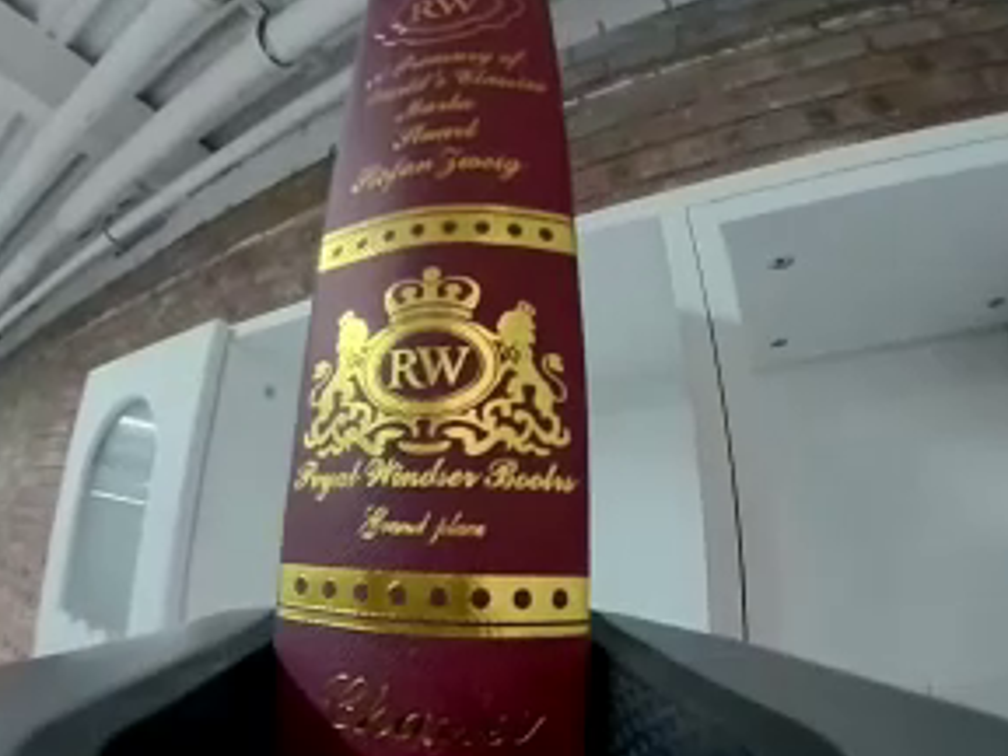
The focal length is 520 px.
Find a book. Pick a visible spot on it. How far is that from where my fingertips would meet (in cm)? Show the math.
Where the fingertips would meet: at (409, 609), depth ≈ 10.7 cm
Book: at (432, 540), depth ≈ 7.3 cm
Forward = object depth - fingertip depth = 7.3 - 10.7 = -3.4 cm
Right of the fingertips ≈ 0.6 cm
Down from the fingertips ≈ -2.7 cm
Total distance = √(forward² + right² + down²) = √((-3.4)² + 0.6² + (-2.7)²) = 4.4 cm
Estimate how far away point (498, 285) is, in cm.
8.5
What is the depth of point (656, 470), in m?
0.466
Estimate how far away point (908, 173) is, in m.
0.224
